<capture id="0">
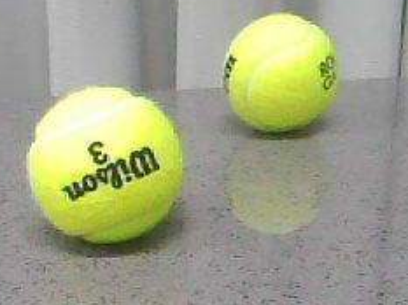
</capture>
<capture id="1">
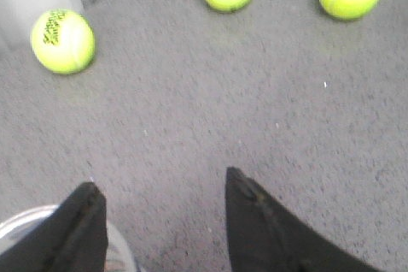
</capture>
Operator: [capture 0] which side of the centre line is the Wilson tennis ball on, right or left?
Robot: left
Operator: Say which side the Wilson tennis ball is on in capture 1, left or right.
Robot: left
